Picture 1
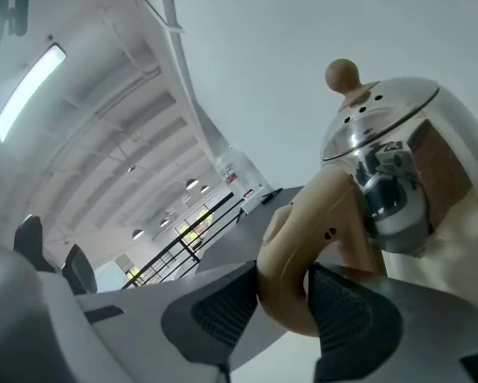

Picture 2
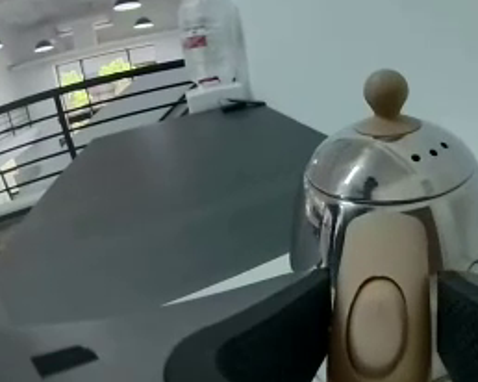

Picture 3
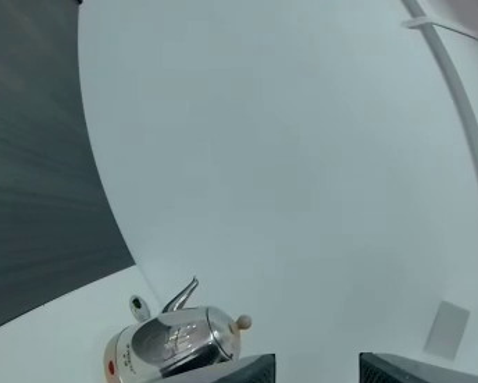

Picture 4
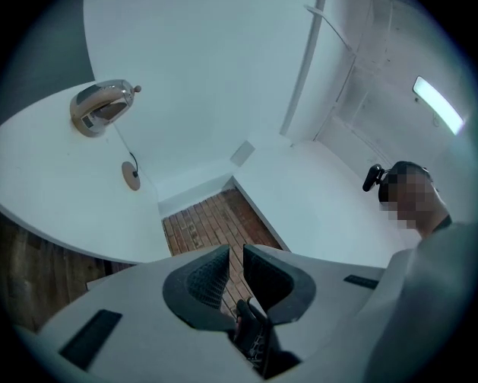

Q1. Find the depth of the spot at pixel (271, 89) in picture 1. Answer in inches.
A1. 20.0

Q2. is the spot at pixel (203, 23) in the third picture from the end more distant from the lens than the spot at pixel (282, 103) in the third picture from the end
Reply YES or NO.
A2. YES

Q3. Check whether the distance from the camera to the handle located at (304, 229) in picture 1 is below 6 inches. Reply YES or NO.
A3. YES

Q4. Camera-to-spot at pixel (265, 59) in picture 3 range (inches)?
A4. 24.7

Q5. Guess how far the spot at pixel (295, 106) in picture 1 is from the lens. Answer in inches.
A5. 18.2

